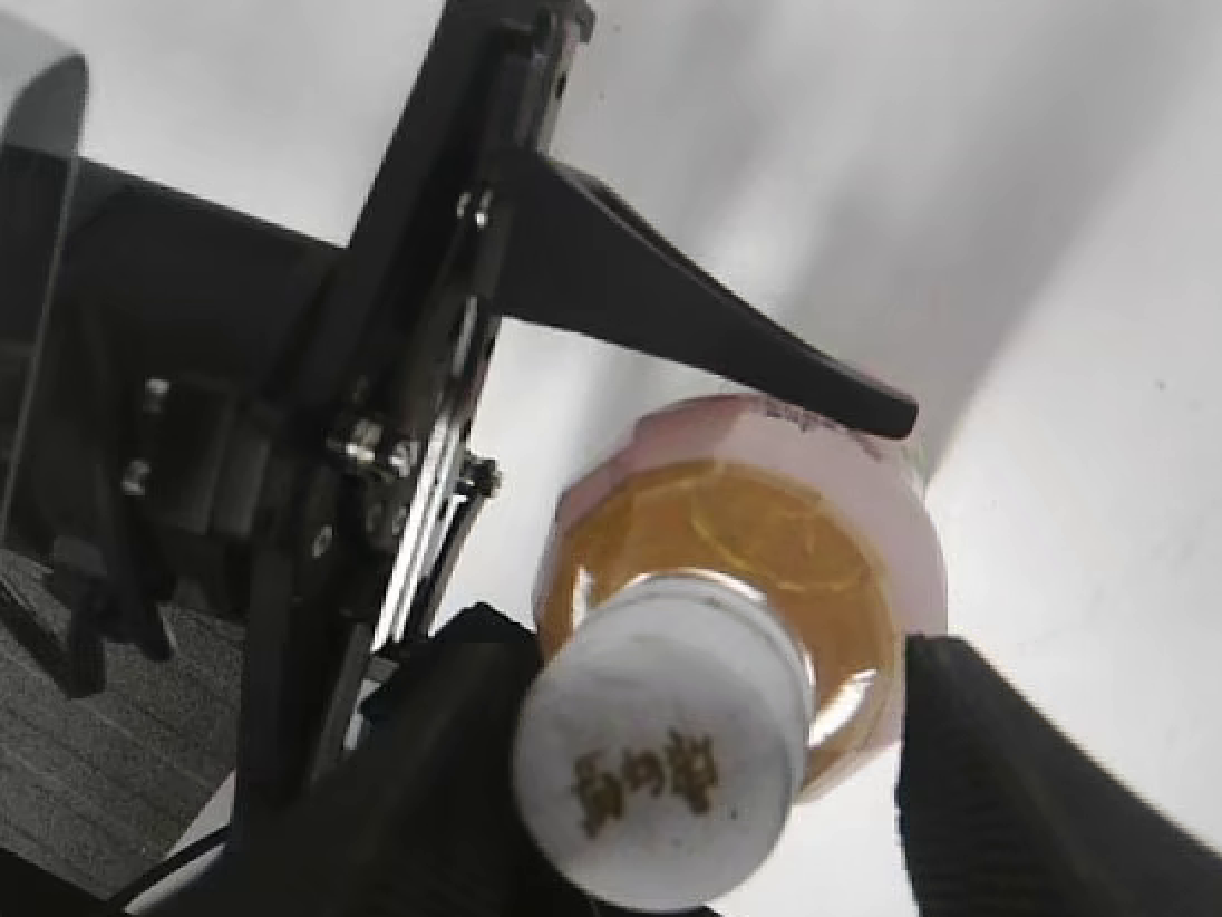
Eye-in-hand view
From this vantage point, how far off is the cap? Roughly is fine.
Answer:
11 centimeters
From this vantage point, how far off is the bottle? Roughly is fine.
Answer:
15 centimeters
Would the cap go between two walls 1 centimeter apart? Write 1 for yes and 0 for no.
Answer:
0
